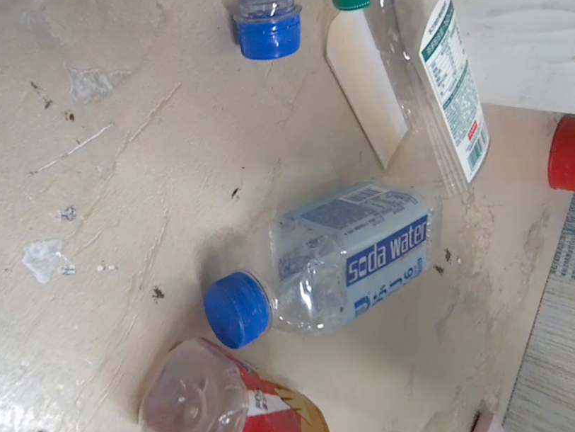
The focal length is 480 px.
How far is the spot at <395, 181> from me, looking through this camera?
(A) 59.6 centimetres (B) 24.7 centimetres (C) 38.4 centimetres (D) 15.9 centimetres
C
Which is farther out, the spot at <119, 108> or the spot at <337, 44>?
(A) the spot at <119, 108> (B) the spot at <337, 44>
B
depth from camera for the spot at <66, 122>
(A) 18.0 centimetres (B) 12.8 centimetres
A
Is the spot at <445, 245> at a shallower depth than the spot at <216, 48>?
(A) Yes (B) No
B
Estimate the camera's range to the spot at <206, 276>.
(A) 25.4 centimetres (B) 14.3 centimetres
A
